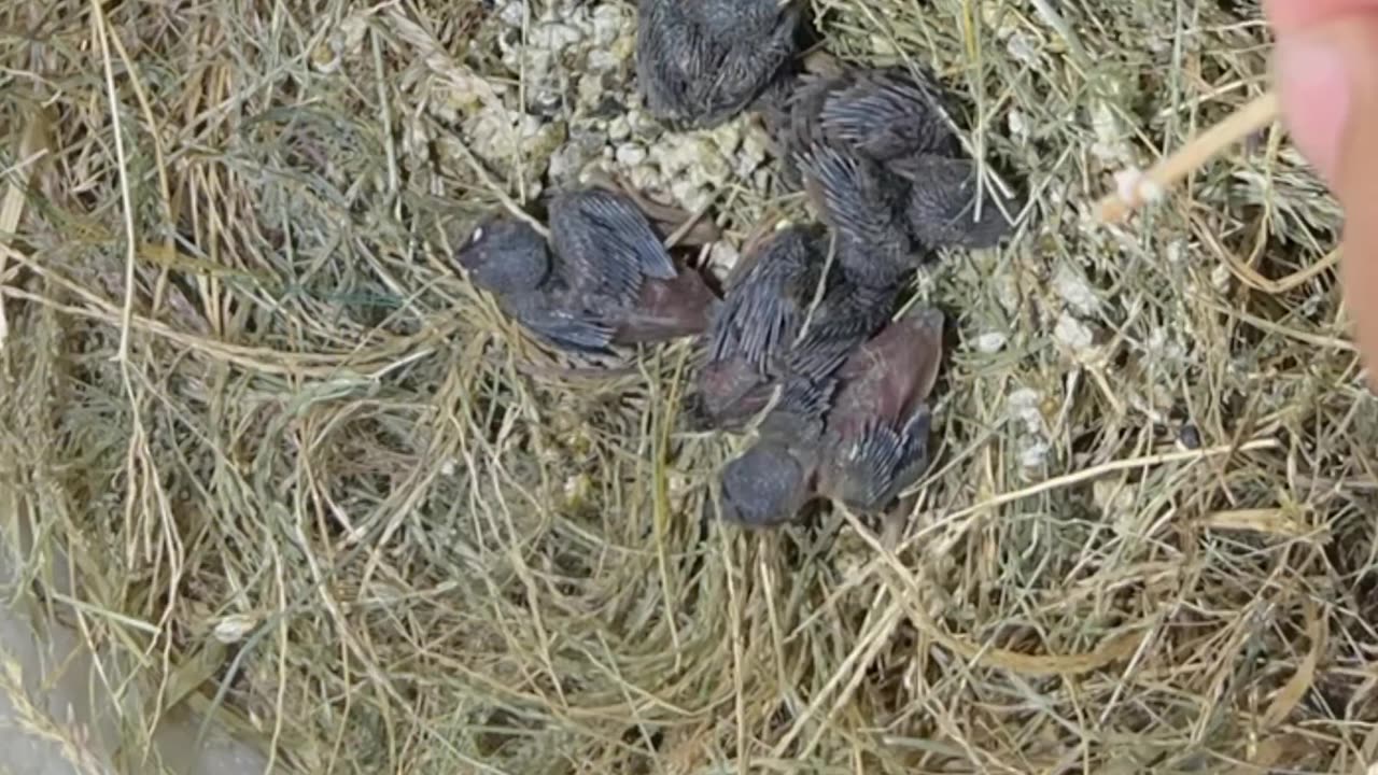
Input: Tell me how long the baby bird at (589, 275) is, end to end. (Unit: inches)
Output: 1.8
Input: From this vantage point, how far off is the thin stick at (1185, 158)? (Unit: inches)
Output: 12.3
